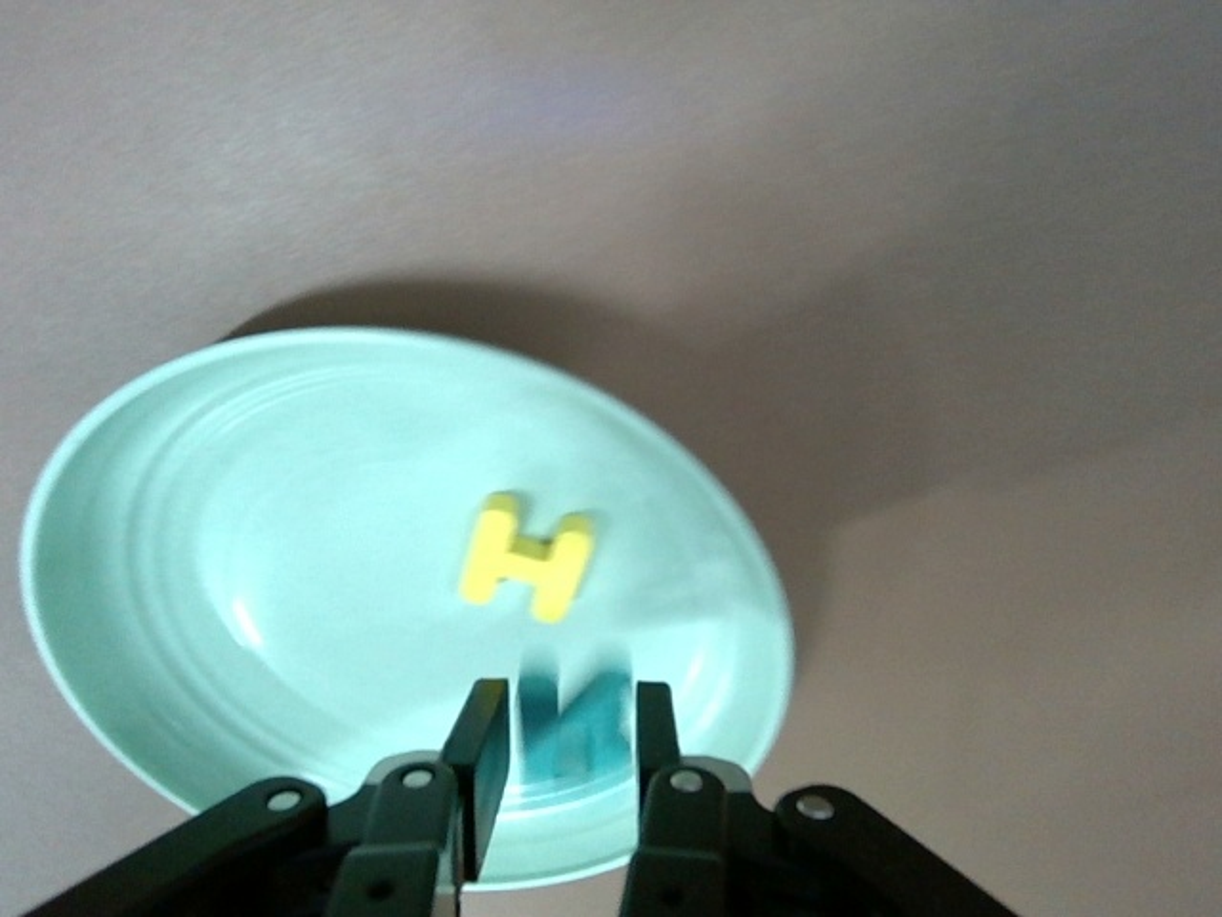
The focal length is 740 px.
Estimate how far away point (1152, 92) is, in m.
0.15
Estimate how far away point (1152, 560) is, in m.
0.21
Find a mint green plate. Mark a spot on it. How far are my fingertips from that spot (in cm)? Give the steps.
Where the fingertips would meet: at (570, 746), depth ≈ 16.4 cm
Mint green plate: at (252, 524), depth ≈ 20.4 cm
Forward = object depth - fingertip depth = 20.4 - 16.4 = 4.0 cm
Right of the fingertips ≈ -9.0 cm
Down from the fingertips ≈ -4.6 cm
Total distance = √(forward² + right² + down²) = √(4.0² + (-9.0)² + (-4.6)²) = 10.9 cm
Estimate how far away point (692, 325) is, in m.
0.17
